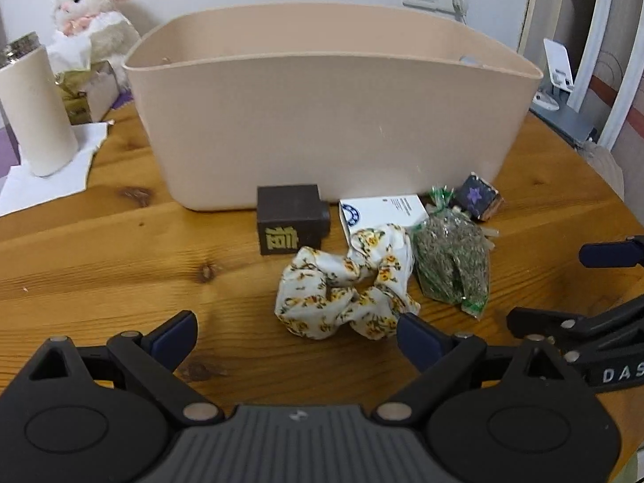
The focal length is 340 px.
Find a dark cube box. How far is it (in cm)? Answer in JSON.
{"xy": [291, 223], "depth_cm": 19.9}
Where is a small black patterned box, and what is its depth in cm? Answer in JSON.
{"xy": [477, 195], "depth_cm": 20.7}
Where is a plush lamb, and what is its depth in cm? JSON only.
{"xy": [93, 13], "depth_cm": 32.6}
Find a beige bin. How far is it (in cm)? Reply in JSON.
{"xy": [333, 102], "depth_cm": 17.3}
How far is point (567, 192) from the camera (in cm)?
28.1
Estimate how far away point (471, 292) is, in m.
0.178
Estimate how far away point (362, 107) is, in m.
0.178
